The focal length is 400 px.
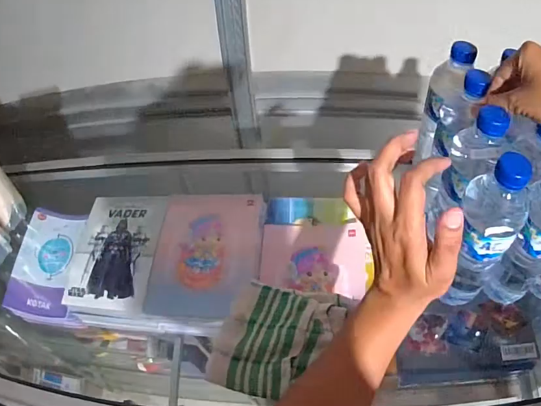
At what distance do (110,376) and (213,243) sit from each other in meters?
1.090

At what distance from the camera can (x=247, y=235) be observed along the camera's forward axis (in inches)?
24.43

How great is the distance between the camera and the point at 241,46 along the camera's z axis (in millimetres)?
1078

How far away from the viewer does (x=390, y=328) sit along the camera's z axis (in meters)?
0.326

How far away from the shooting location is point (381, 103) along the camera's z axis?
3.674 feet

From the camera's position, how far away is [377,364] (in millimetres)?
328

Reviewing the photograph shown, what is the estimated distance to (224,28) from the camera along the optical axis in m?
1.040

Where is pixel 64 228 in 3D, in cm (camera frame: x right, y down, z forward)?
(-41.5, 4.1, 71.5)

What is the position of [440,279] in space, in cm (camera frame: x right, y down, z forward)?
(13.2, 6.1, 28.9)

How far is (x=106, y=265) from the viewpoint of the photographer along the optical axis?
613 mm

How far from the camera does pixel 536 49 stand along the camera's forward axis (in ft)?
0.944

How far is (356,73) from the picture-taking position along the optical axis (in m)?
1.089

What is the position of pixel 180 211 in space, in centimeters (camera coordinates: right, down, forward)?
(-15.2, 1.2, 66.0)
